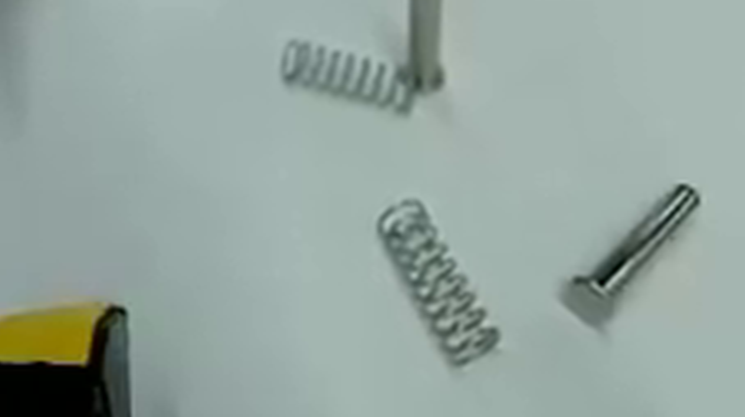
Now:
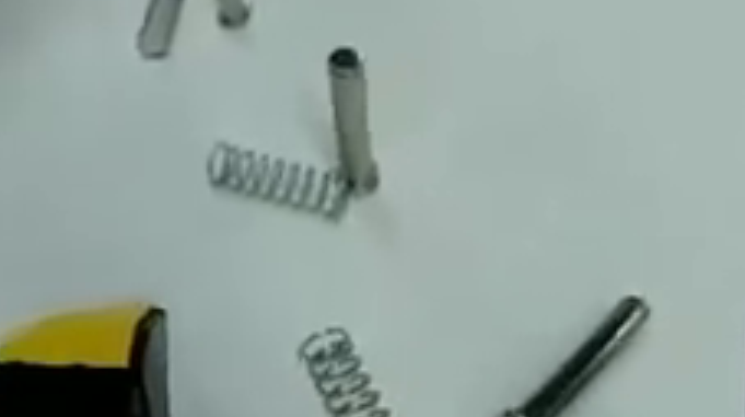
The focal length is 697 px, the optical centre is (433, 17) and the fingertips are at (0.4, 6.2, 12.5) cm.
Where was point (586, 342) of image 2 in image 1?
[644, 220]
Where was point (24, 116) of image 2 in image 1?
[86, 23]
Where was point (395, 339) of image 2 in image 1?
[465, 217]
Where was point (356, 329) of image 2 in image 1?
[430, 204]
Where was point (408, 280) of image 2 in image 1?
[476, 166]
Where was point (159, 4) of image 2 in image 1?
out of view
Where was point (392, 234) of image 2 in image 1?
[458, 126]
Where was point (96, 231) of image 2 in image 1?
[166, 124]
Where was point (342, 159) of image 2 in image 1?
[411, 57]
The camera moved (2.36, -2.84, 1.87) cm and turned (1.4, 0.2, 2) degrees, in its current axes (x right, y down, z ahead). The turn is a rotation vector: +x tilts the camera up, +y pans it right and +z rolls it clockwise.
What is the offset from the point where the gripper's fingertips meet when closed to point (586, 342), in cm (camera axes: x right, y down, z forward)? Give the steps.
In image 1: (644, 220)
Lens distortion: too large to triangulate
Depth by eye ≈ 19.1 cm
Right of the camera ≈ 4.6 cm
Down from the camera ≈ 9.8 cm
Offset = (right, down, depth) - fingertips = (4.6, 9.8, 19.1) - (0.4, 6.2, 12.5) = (4.2, 3.6, 6.6) cm
Is that point where the fingertips would close? no
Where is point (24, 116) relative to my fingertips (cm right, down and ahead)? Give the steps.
In image 1: (86, 23)
Lens distortion: too large to triangulate
Depth by eye ≈ 26.5 cm
Right of the camera ≈ -17.9 cm
Down from the camera ≈ 4.4 cm
Offset = (right, down, depth) - fingertips = (-17.9, 4.4, 26.5) - (0.4, 6.2, 12.5) = (-18.3, -1.8, 14.0) cm
Is that point where the fingertips would close? no
